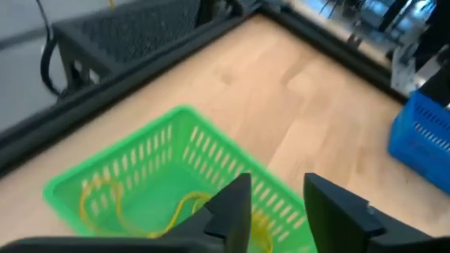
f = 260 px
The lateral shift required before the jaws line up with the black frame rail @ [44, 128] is 17.3 centimetres left.
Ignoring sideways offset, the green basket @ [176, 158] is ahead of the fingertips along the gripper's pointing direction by 11.4 centimetres.
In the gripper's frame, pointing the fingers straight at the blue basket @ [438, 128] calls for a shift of 28.4 centimetres right and 5.9 centimetres down.
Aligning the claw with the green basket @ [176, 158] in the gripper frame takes 8.1 centimetres left and 3.5 centimetres down.
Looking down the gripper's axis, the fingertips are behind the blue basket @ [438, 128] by 29.5 centimetres.
